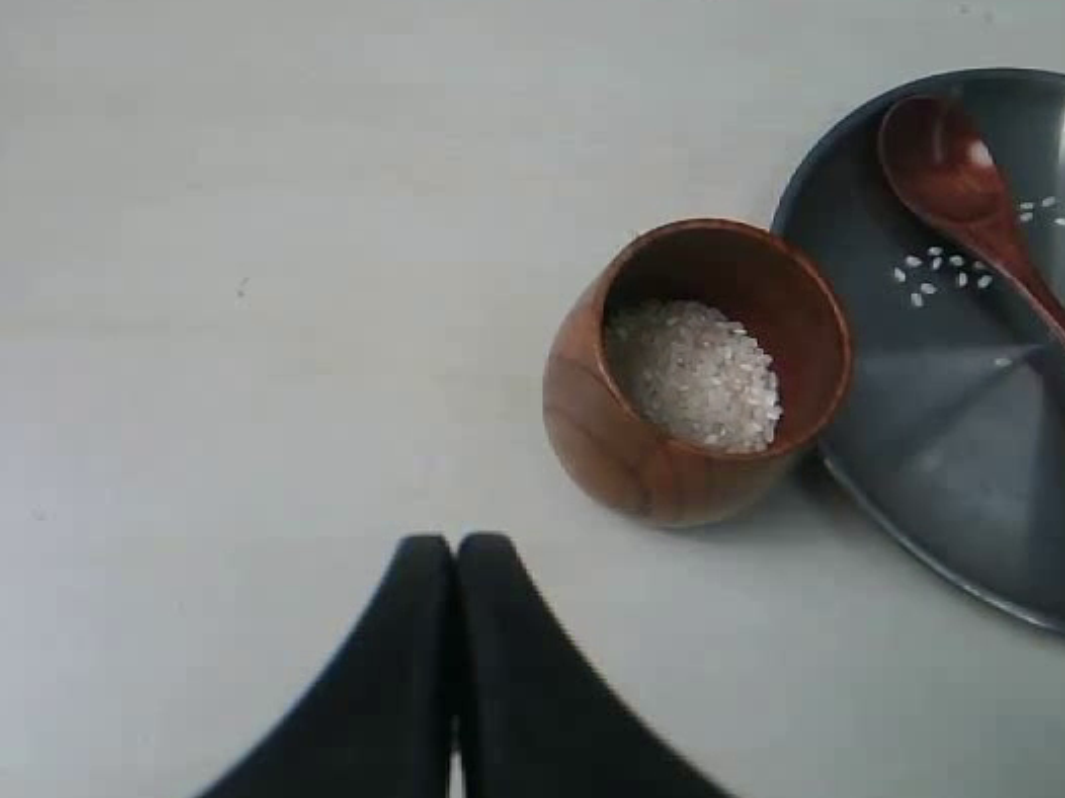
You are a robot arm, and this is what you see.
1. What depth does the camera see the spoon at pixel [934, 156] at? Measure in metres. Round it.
0.36 metres
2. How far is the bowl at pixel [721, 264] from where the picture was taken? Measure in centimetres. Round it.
28 centimetres
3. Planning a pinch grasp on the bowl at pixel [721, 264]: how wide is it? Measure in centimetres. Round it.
9 centimetres
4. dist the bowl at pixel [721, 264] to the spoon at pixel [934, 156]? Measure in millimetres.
134 millimetres
